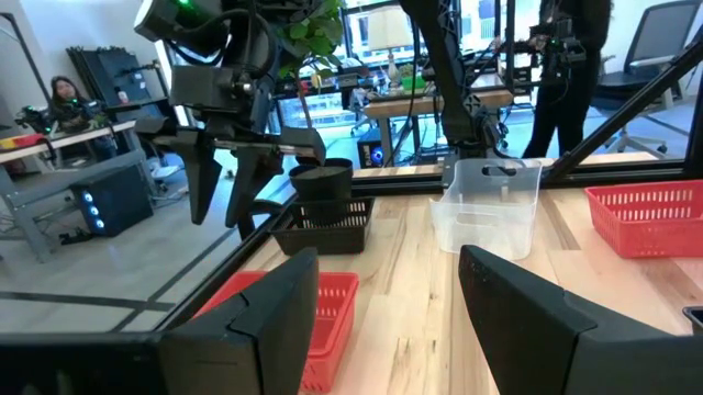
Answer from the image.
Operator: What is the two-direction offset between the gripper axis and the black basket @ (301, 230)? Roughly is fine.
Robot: 4 inches left, 7 inches down
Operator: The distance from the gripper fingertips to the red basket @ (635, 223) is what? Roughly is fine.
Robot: 18 inches
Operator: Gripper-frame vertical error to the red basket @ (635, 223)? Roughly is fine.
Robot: 4 inches down
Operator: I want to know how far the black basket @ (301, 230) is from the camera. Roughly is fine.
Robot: 21 inches
